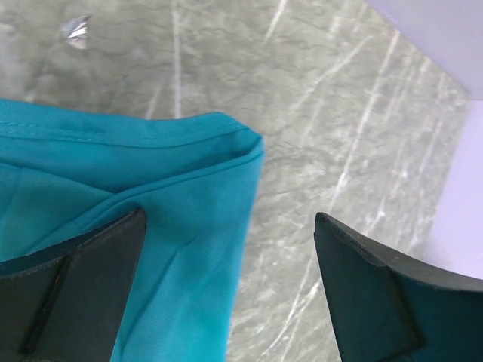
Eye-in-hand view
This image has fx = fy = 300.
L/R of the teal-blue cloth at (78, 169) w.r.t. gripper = Left
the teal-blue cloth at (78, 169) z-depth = 12.9 cm
